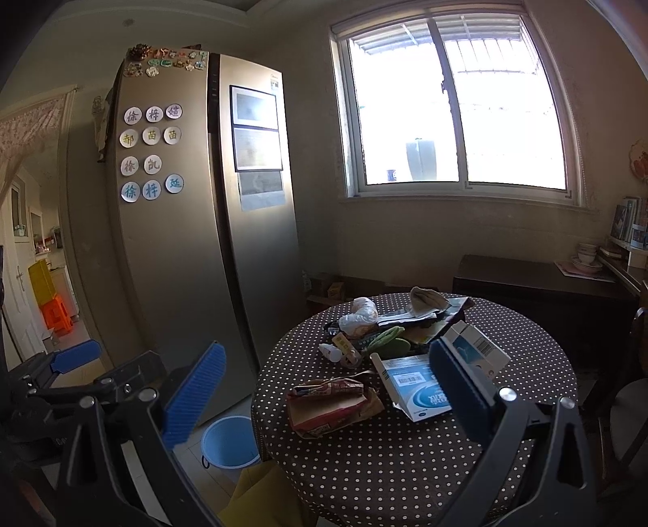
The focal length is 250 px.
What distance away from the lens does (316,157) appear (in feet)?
5.14

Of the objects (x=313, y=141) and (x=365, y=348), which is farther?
(x=313, y=141)

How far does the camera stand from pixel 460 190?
1176 millimetres

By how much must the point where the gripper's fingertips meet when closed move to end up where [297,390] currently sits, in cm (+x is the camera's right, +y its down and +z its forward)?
(-3.9, 11.9, 16.4)

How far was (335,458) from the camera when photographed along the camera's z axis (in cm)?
22.3

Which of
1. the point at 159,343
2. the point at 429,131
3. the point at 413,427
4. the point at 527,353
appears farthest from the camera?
the point at 429,131

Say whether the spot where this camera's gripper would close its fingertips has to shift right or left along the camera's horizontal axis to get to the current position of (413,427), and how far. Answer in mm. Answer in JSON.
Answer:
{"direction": "right", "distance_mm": 105}

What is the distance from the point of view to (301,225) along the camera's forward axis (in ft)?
5.95

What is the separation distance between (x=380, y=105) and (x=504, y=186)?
897 mm

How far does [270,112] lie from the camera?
1.07 m

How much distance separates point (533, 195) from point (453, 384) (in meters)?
1.39

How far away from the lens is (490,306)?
499 millimetres

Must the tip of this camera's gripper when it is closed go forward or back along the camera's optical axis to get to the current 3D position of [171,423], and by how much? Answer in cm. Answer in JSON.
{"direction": "back", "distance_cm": 7.0}

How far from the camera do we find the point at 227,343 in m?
1.04

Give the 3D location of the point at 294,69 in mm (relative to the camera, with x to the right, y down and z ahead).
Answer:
(-238, -1485, 1409)

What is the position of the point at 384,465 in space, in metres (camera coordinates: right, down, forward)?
(0.063, 0.212, 0.204)

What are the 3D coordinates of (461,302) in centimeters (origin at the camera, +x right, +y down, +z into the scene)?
(27.1, 6.6, 44.7)

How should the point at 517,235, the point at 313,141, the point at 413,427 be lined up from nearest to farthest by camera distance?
the point at 413,427 < the point at 517,235 < the point at 313,141

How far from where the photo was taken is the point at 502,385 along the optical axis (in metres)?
0.28

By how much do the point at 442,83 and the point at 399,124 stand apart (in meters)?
0.40

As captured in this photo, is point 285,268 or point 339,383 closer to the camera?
point 339,383

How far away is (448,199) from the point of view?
1.17 meters

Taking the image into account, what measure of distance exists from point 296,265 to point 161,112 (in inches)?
40.45

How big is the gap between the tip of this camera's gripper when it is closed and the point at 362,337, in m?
0.33

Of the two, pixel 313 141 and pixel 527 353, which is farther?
pixel 313 141

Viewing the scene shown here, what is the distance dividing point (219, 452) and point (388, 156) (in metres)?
1.76

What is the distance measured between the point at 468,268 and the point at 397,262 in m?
0.53
